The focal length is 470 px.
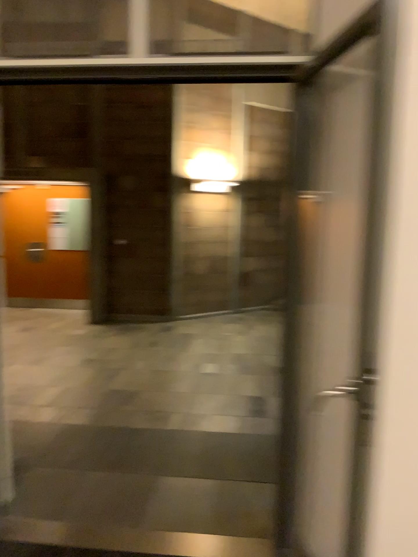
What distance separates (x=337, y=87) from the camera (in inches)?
71.4

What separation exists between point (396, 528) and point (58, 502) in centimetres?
172

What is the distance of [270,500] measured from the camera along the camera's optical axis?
2525mm

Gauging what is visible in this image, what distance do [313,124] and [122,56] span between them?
861 millimetres

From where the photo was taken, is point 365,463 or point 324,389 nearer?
point 365,463

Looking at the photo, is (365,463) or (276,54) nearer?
(365,463)

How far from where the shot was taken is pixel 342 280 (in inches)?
73.1

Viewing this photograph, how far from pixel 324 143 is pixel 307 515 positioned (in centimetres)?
163

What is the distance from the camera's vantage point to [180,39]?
1.97m

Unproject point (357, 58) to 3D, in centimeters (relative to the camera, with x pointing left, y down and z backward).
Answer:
(-54, -80, -171)

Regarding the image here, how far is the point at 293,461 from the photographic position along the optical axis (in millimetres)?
2186

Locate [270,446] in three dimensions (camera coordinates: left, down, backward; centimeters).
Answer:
(-40, 113, -311)

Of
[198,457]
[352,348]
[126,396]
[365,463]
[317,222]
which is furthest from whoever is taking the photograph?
[126,396]

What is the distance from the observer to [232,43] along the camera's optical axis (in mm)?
1953

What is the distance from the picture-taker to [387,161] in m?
1.32

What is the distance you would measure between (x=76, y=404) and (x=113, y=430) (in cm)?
65

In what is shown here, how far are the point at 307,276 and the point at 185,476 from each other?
1524 millimetres

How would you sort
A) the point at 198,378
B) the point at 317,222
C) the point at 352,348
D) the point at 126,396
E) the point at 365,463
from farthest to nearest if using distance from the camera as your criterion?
the point at 198,378, the point at 126,396, the point at 317,222, the point at 352,348, the point at 365,463

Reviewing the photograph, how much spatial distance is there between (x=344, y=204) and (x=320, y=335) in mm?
544

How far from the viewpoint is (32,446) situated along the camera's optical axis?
311 centimetres

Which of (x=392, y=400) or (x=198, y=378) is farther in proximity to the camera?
(x=198, y=378)

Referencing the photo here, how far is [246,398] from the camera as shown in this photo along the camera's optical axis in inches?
157

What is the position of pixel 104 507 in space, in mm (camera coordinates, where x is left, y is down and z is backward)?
(552, 1206, -2439)
